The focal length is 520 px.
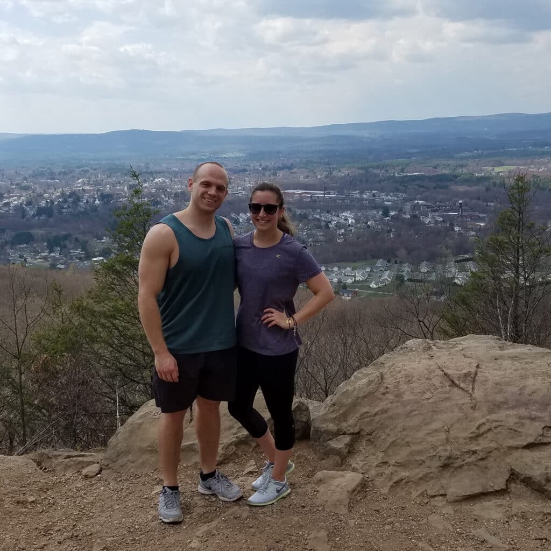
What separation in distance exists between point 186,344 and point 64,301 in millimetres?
14812

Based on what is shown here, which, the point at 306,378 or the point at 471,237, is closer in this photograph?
the point at 306,378

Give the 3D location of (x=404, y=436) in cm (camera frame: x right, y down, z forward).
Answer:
(105, 130, 417)

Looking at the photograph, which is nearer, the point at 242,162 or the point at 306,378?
the point at 306,378

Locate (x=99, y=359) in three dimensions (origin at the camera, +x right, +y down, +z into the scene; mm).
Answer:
(-5189, 2487, 15258)

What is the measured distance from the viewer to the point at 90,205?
5603cm

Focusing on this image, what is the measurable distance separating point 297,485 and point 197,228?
213 centimetres

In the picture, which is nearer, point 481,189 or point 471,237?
point 471,237

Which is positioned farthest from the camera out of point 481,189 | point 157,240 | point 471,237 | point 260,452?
point 481,189

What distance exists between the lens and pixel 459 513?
3.51 m

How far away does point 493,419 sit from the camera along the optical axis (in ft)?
13.3

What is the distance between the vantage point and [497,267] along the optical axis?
1580 centimetres

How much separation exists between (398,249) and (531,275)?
21.7 meters

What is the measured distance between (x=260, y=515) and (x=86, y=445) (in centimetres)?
981

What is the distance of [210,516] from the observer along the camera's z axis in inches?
139

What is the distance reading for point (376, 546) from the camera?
10.6ft

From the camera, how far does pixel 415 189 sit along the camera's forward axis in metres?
65.5

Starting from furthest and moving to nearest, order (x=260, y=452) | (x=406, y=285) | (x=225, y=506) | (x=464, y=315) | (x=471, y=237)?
(x=471, y=237)
(x=406, y=285)
(x=464, y=315)
(x=260, y=452)
(x=225, y=506)

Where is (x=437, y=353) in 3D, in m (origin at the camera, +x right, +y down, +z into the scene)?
(1.58, 0.76, 5.04)

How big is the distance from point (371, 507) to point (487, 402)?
4.37 ft

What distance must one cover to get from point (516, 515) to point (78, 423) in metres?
12.5

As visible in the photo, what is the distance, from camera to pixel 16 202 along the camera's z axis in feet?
217

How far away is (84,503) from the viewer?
396 cm
